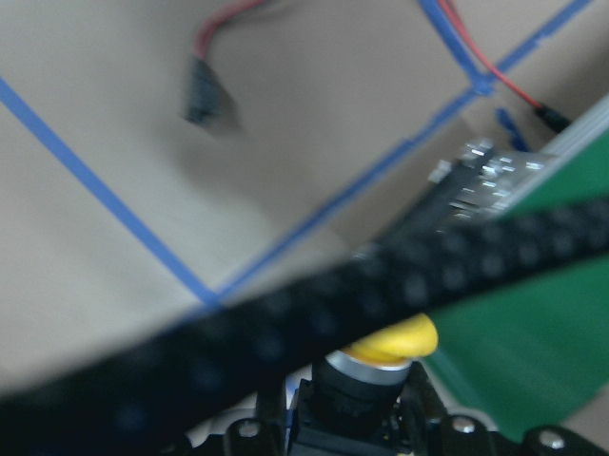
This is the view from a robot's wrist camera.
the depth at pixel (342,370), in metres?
approx. 0.137 m

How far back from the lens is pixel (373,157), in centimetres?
approx. 30.5 cm

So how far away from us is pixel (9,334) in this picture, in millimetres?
approx. 294 mm

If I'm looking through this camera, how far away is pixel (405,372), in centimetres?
approx. 13.5 cm

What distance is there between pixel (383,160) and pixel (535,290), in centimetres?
approx. 12.7 cm

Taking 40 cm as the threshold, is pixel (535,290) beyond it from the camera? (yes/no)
no

